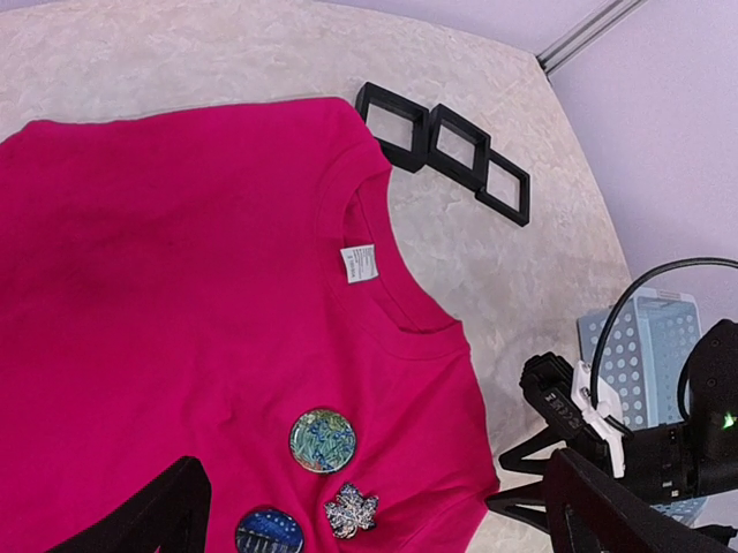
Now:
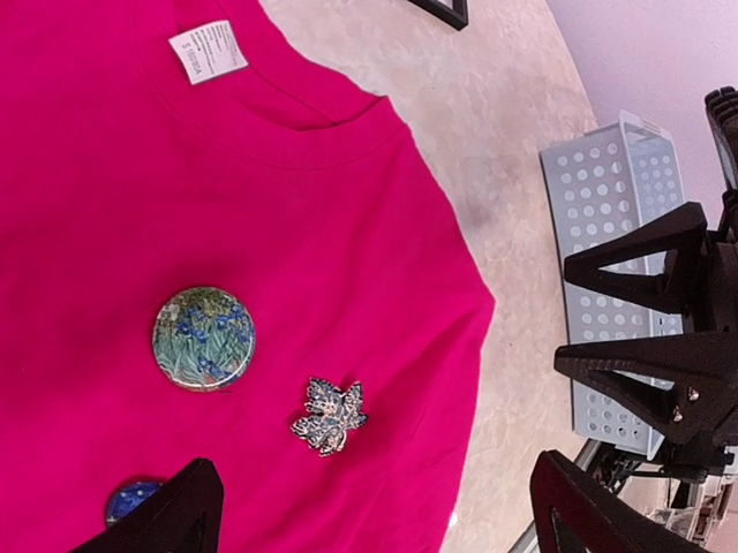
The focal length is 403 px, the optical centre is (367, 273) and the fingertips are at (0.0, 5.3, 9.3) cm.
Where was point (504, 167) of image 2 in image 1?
[546, 332]
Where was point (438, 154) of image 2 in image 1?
[498, 323]
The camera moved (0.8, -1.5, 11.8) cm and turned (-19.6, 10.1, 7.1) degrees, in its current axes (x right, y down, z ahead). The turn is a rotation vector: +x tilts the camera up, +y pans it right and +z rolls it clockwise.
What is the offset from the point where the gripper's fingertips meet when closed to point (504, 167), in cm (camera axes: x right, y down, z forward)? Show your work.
Match in image 1: (546, 332)
Lens distortion: too large to triangulate
Depth by eye ~ 28.5 cm
Right of the camera ~ 10.4 cm
Down from the camera ~ -8.0 cm
From the fingertips = (right, down, depth) - fingertips = (10.4, -8.0, 28.5) - (0.0, 5.3, 9.3) = (10.4, -13.3, 19.2) cm
Would closing now pinch that exact spot? no
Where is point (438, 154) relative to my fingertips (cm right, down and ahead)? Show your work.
Match in image 1: (498, 323)
Lens distortion: too large to triangulate
Depth by eye ~ 24.5 cm
Right of the camera ~ 4.5 cm
Down from the camera ~ -7.5 cm
From the fingertips = (right, down, depth) - fingertips = (4.5, -7.5, 24.5) - (0.0, 5.3, 9.3) = (4.5, -12.8, 15.2) cm
Would closing now pinch that exact spot? no
